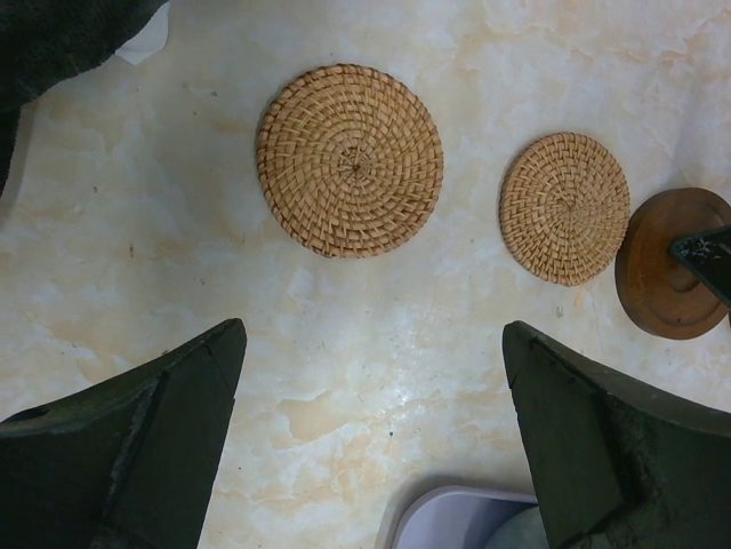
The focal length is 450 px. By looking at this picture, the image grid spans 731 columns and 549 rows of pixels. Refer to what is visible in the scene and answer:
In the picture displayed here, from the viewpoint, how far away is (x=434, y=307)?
276 mm

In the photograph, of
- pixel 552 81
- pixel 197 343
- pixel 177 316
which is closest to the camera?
pixel 197 343

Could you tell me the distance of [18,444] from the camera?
0.06 m

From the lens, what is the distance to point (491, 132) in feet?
0.90

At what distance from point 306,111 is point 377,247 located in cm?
8.4

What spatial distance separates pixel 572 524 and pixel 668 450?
0.04m

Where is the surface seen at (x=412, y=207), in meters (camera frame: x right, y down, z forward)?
(0.024, -0.039, 0.260)

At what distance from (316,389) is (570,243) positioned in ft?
0.62

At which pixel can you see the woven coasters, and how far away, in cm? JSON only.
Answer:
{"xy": [350, 158], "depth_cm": 24.8}

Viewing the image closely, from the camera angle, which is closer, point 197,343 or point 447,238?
point 197,343

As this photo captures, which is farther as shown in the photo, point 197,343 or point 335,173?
point 335,173

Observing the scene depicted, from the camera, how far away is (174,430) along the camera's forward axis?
99 mm

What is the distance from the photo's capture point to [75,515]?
6.8 cm

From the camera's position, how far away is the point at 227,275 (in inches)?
9.51

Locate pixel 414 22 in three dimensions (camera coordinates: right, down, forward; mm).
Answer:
(25, -146, 256)

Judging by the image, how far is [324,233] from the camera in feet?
0.81

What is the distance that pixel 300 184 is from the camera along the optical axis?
242mm

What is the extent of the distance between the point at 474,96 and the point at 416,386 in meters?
0.18
